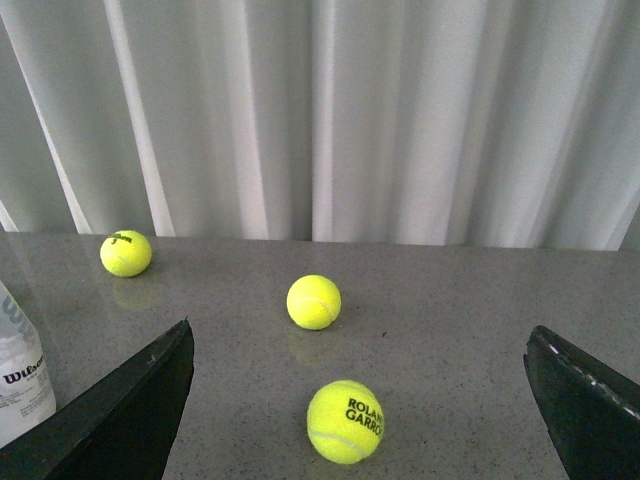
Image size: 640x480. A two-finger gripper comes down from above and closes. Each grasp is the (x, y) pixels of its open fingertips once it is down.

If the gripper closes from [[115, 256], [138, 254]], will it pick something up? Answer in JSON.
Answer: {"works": false, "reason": "too_narrow"}

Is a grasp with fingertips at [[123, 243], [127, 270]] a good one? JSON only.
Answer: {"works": true}

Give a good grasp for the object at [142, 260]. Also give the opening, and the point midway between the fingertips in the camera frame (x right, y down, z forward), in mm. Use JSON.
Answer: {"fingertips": [[95, 260], [156, 250]], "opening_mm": 84, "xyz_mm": [-288, 16, 589]}

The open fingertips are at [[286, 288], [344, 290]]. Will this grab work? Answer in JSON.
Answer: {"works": false, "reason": "slips"}

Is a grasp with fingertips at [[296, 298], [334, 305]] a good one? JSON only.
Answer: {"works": false, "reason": "too_narrow"}

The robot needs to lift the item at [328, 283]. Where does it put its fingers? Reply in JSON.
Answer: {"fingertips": [[283, 304], [345, 306]]}

